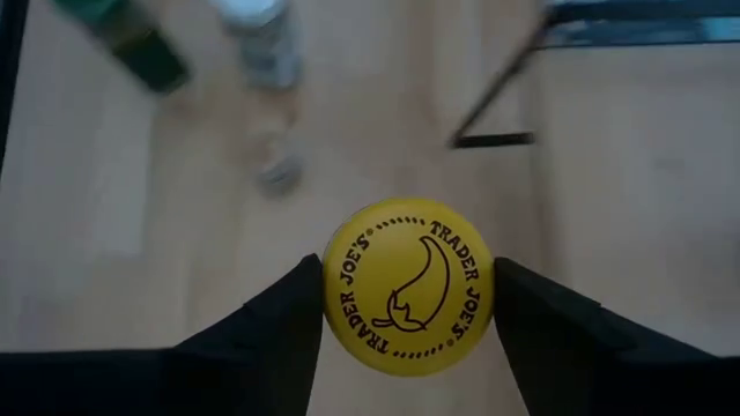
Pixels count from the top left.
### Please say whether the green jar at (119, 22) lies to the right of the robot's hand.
No.

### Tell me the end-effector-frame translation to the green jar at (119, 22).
18.2 cm left, 8.5 cm up, 18.3 cm forward.

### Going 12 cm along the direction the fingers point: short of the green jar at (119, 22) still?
Yes.

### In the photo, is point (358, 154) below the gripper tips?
No.

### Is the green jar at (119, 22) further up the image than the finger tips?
Yes.

